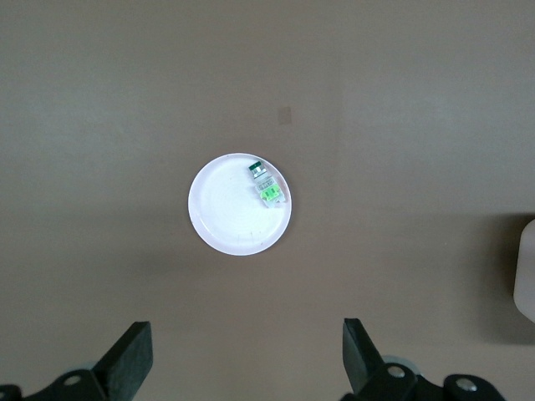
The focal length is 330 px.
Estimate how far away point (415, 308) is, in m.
0.615
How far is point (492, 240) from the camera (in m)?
0.595
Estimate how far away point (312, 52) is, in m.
0.559
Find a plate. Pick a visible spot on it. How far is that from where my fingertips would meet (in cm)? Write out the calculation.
Where the fingertips would meet: at (249, 326), depth ≈ 16.4 cm
Plate: at (231, 217), depth ≈ 59.8 cm
Forward = object depth - fingertip depth = 59.8 - 16.4 = 43.4 cm
Right of the fingertips ≈ -6.1 cm
Down from the fingertips ≈ -3.7 cm
Distance = sqrt(forward^2 + right^2 + down^2) = sqrt(43.4^2 + (-6.1)^2 + (-3.7)^2) = 44.0 cm
